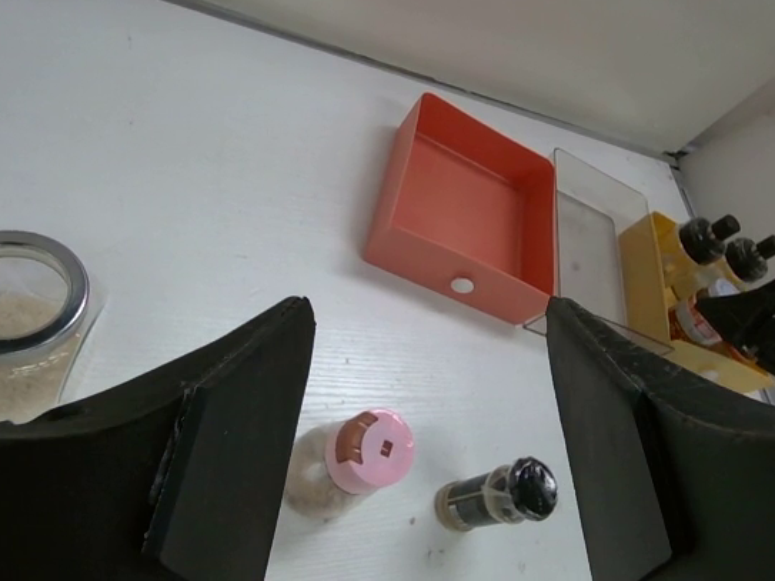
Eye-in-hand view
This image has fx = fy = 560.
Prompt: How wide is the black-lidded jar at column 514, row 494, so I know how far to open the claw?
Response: 0.037 m.

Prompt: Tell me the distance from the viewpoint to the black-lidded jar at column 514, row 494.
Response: 0.376 m.

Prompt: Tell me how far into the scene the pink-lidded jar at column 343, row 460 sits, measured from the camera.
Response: 0.331 m.

